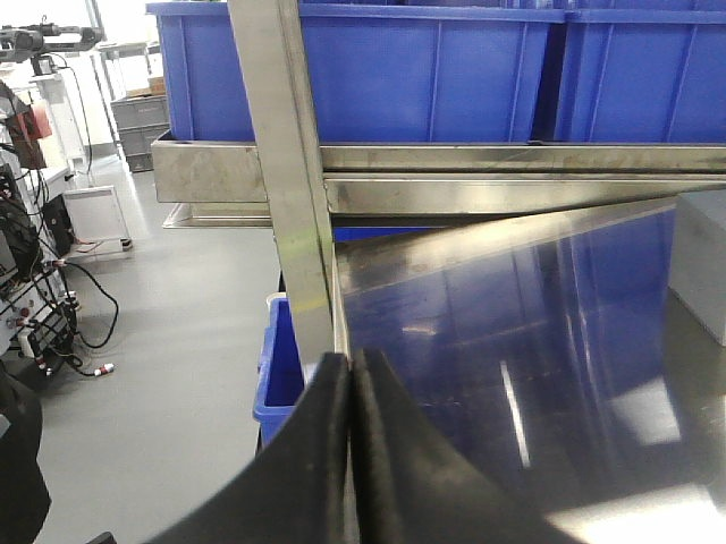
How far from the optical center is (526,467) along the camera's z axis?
31.6 cm

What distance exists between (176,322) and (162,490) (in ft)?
2.885

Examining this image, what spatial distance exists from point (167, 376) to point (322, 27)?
1.542 metres

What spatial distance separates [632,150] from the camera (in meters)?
0.643

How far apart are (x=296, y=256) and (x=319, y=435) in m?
0.566

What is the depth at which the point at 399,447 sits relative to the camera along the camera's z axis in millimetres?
81

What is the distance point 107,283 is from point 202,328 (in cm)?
71.8

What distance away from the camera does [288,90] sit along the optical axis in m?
0.545

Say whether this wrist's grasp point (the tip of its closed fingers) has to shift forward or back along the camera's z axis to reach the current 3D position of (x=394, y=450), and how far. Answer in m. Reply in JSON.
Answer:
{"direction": "back", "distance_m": 0.041}

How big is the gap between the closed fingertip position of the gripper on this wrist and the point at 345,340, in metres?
0.329

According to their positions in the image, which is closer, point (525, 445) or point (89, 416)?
point (525, 445)

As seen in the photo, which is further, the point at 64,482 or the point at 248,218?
the point at 64,482

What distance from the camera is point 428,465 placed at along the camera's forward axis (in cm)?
7.6

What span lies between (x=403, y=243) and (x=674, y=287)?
255mm

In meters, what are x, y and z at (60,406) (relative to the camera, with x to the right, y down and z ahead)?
(-0.916, 0.503, 1.802)

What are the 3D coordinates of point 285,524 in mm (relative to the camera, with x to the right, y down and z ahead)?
(-7, 30, 61)

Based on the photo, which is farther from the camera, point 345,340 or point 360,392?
point 345,340

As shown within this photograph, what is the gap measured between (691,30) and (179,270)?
2.403m

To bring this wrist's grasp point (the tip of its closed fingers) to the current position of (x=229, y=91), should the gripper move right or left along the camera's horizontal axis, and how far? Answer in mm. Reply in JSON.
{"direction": "left", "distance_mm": 138}

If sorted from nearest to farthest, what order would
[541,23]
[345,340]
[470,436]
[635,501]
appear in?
[635,501] < [470,436] < [345,340] < [541,23]

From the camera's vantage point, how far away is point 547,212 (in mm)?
643

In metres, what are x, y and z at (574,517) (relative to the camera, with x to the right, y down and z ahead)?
(0.111, 0.133, 0.280)

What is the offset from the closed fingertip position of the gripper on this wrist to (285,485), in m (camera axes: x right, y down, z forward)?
(-0.008, 0.000, -0.050)

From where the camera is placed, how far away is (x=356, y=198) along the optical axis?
63.8 centimetres

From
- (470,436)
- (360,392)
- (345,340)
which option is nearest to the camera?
(360,392)

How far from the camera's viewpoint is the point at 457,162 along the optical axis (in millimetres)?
654

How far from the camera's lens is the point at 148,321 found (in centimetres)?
226.3
